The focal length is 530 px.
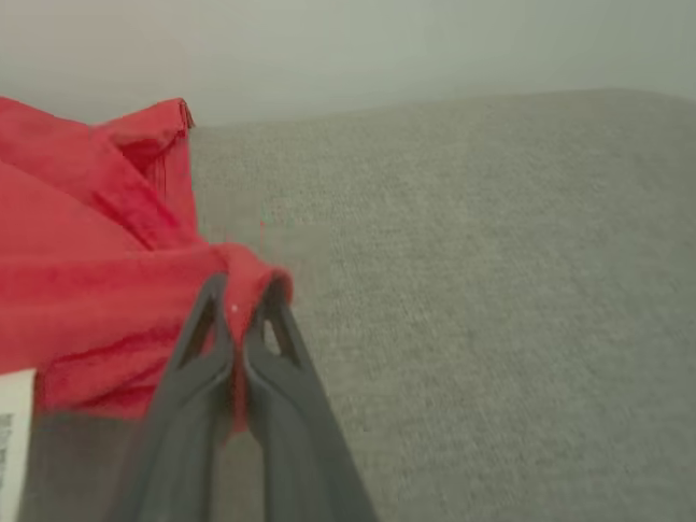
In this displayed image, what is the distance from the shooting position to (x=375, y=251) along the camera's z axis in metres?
0.191

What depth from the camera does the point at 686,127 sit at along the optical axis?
0.284 metres

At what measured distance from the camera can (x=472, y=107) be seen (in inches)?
11.46

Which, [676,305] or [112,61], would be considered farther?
[112,61]

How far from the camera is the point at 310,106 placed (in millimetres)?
414

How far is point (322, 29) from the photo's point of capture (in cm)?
37.6

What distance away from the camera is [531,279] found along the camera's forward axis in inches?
7.40

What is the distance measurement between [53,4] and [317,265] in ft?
0.919

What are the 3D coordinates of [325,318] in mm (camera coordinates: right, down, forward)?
(-7, 18, 166)

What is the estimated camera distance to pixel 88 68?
351 mm

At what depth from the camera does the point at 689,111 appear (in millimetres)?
307

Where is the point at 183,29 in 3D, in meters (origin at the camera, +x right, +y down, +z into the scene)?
(-0.112, -0.159, 0.351)

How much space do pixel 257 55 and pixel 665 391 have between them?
1.059 feet

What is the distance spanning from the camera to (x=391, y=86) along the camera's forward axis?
16.58 inches

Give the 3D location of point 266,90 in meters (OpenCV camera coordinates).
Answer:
(-0.062, -0.129, 0.396)

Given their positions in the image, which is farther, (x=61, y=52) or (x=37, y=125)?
(x=61, y=52)

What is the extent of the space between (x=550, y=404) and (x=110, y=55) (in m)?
0.346

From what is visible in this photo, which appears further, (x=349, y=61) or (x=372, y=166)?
(x=349, y=61)

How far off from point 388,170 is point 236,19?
0.659ft

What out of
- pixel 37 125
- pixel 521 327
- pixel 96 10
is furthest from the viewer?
pixel 96 10

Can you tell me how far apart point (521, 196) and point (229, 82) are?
0.816 feet

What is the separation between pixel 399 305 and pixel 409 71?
29.1 centimetres

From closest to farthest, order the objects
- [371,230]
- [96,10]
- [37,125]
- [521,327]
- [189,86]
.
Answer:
[521,327] → [371,230] → [37,125] → [96,10] → [189,86]
